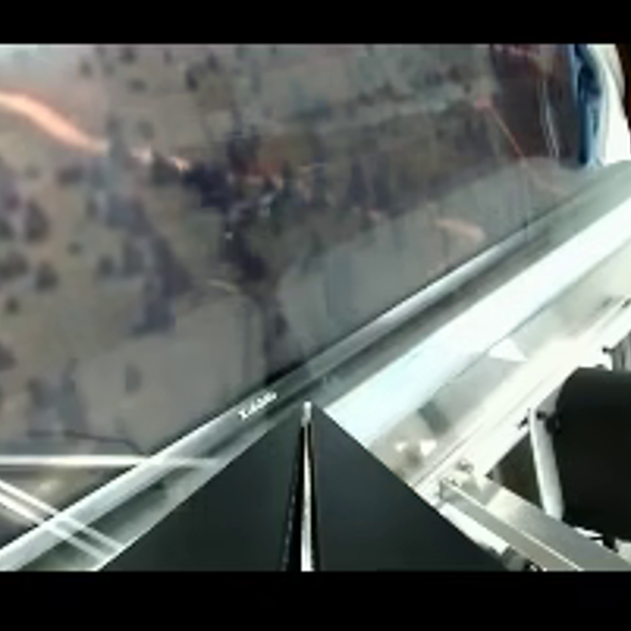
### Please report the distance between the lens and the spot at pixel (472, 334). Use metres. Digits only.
0.558

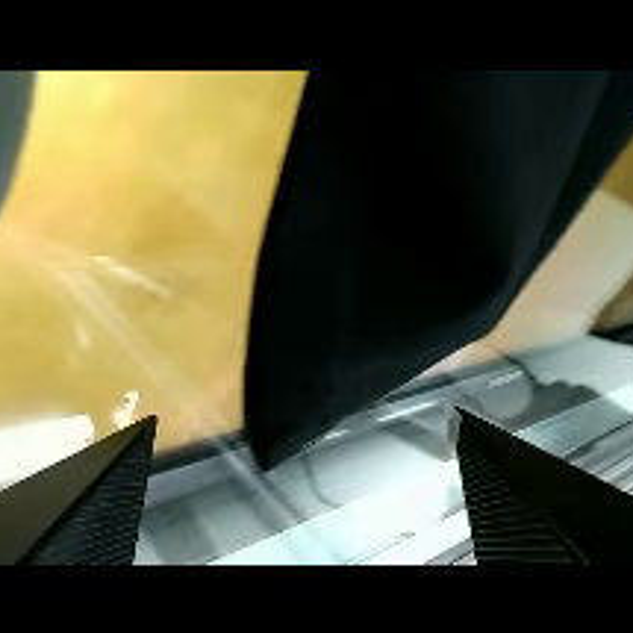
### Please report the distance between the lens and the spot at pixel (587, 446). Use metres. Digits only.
0.449

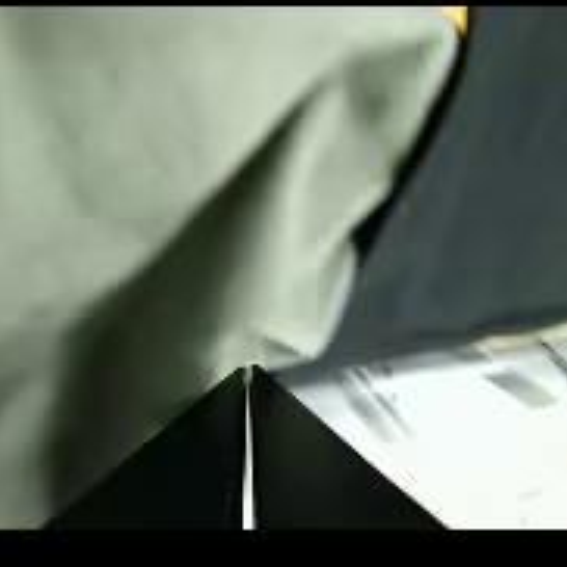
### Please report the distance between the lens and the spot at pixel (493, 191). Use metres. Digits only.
0.251

